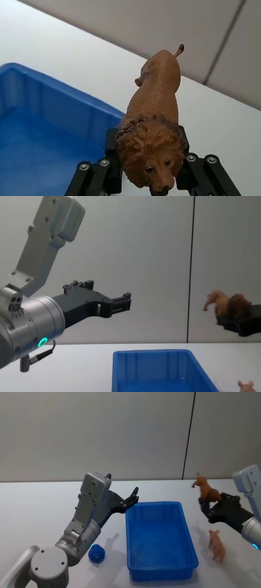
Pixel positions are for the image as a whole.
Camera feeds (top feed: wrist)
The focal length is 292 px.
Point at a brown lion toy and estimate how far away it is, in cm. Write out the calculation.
Location: (156, 109)
Opposite edges: (122, 121), (178, 120)
Apparent size = sqrt((178 - 122)^2 + (121 - 120)^2) = 56 px
True size ≈ 2.8 cm
Depth = focal length * true size / apparent size = 292 * 2.8 / 56 = 14.6 cm
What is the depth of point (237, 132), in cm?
45.0
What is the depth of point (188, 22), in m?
0.489
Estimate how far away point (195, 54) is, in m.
0.513
